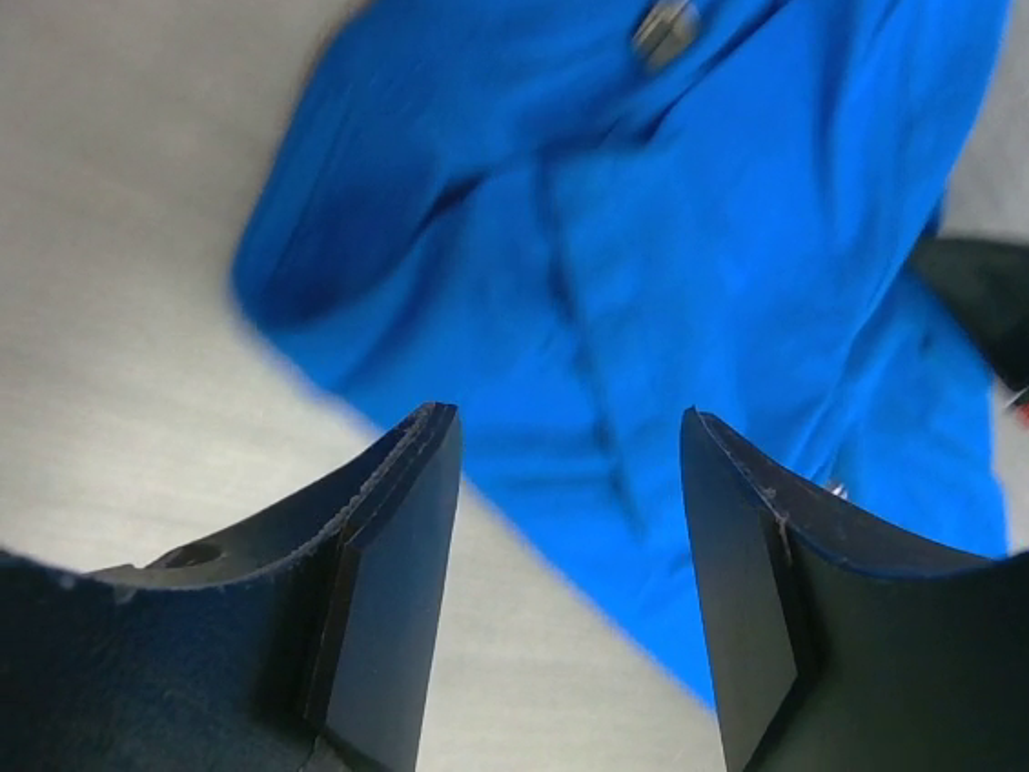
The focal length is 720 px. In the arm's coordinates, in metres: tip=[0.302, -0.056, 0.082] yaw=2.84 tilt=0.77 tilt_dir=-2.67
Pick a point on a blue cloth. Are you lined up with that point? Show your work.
Blue cloth: at (552, 235)
Spot straight below the gripper: (456, 348)
Gap right in the image ~ 0.034 m
Gap up in the image ~ 0.025 m
Image right, in the arm's axes = (cos(yaw), sin(yaw)) = (cos(2.84), sin(2.84)) = (-0.955, 0.297)
Image up, in the arm's axes = (-sin(yaw), cos(yaw)) = (-0.297, -0.955)
Move = gap right * image right + gap up * image up = 0.034 * (-0.955, 0.297) + 0.025 * (-0.297, -0.955) = (-0.040, -0.014) m
Goal = tip + move = (0.302, -0.056) + (-0.040, -0.014) = (0.262, -0.070) m
Distance to move = sqrt((-0.040)**2 + (-0.014)**2) = 0.042 m
Lined up (within 0.02 m)? 0.042 >= 0.02, so no
